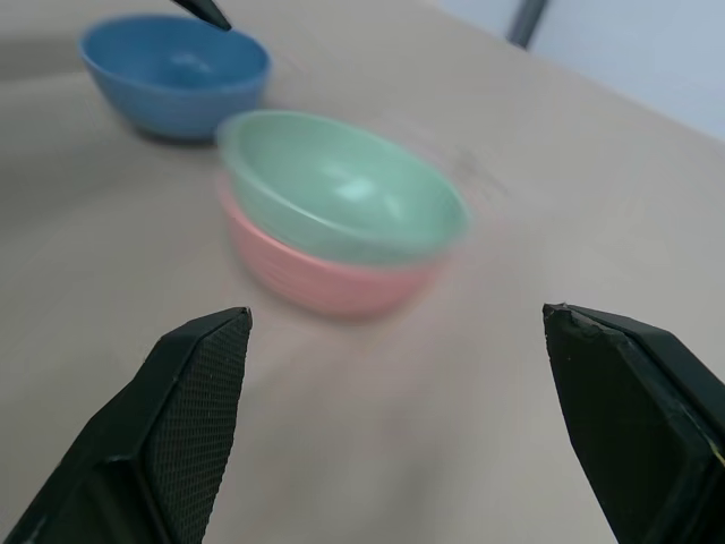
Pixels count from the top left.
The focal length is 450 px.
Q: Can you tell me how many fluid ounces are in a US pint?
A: 16 US fluid ounces.
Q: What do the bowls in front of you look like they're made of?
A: They look like smooth, slightly shiny plastic.
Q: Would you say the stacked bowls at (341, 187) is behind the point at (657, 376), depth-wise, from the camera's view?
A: yes
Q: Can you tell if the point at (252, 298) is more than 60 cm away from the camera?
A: no
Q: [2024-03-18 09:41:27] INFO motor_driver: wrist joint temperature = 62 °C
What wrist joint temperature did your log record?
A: 62 °C
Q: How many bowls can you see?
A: Three bowls.
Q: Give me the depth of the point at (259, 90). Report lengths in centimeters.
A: roughly 32.6 cm
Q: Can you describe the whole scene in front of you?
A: A green bowl sits tilted inside a pink one on a pale surface, with a blue bowl behind them to the left. My two dark gripper fingers reach in from the bottom corners, and the tip of something dark pokes in above the blue bowl. The view is a bit blurry.
